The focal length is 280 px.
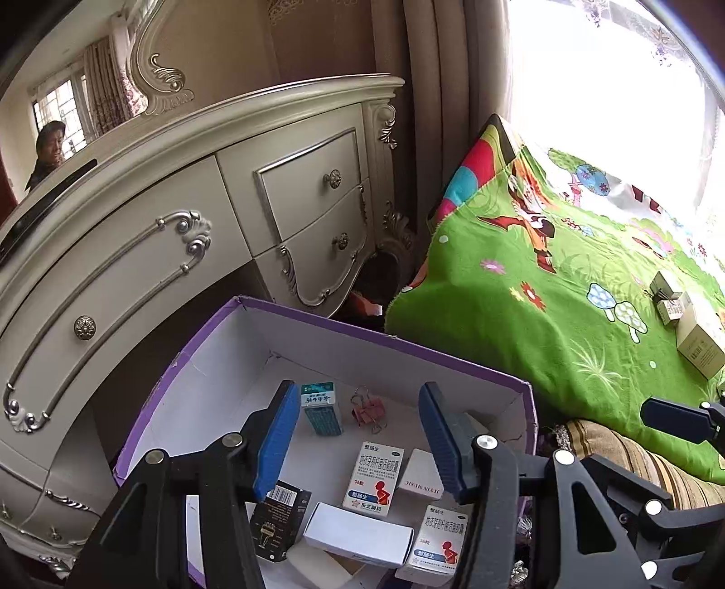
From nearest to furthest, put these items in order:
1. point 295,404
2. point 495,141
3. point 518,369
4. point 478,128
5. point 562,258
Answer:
point 295,404 < point 518,369 < point 562,258 < point 495,141 < point 478,128

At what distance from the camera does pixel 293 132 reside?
0.286 m

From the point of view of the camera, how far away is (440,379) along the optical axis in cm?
23.1

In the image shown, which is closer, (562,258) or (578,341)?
(578,341)

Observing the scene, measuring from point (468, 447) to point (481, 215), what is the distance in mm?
305

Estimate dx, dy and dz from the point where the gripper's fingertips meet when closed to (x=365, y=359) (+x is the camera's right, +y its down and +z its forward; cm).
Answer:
(0.8, 1.0, 13.2)

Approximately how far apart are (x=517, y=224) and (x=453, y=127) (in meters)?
0.257

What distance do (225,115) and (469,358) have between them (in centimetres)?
31.6

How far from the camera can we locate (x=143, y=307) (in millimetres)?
254

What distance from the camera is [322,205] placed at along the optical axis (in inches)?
15.27

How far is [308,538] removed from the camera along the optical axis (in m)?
0.167

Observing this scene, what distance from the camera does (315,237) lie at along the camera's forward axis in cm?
40.4

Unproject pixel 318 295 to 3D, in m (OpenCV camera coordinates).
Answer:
(-0.065, -0.029, 0.467)

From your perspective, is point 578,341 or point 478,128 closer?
point 578,341

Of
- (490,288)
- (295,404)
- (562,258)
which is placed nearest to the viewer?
(295,404)

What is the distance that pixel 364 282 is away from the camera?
688 millimetres

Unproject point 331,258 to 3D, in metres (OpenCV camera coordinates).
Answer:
(-0.042, -0.090, 0.458)

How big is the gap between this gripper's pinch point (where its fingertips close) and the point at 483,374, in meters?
0.122

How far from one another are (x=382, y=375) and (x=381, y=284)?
1.533ft

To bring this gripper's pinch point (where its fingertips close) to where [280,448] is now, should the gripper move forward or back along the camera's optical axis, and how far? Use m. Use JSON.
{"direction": "back", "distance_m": 0.049}

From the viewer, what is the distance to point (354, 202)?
466 millimetres

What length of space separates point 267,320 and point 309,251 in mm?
154

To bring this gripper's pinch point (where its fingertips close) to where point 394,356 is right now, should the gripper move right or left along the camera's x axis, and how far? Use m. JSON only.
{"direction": "right", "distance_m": 0.032}

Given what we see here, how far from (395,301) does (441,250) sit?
6.7 centimetres

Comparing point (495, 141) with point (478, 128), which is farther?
point (478, 128)

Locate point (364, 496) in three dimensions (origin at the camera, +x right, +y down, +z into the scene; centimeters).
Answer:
(0.6, 16.1, 20.7)

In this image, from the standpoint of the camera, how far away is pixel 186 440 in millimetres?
246
